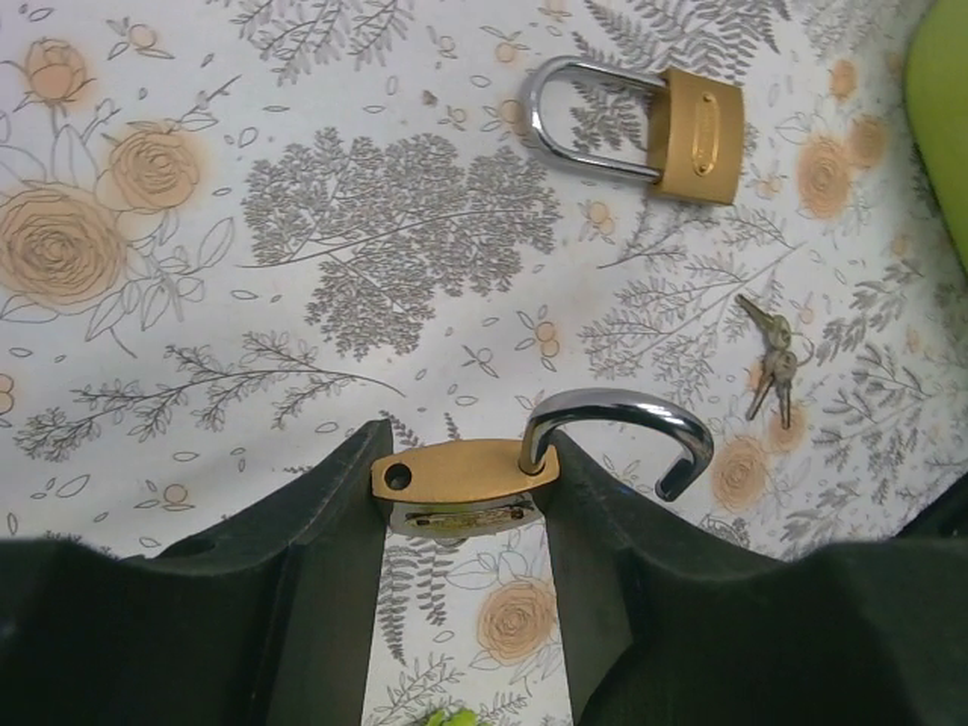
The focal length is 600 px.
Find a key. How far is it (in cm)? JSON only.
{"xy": [775, 325], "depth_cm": 32.1}
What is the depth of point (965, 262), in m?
0.38
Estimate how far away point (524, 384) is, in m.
0.27
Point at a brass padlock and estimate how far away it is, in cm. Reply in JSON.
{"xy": [698, 127], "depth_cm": 27.1}
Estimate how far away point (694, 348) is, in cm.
30.3
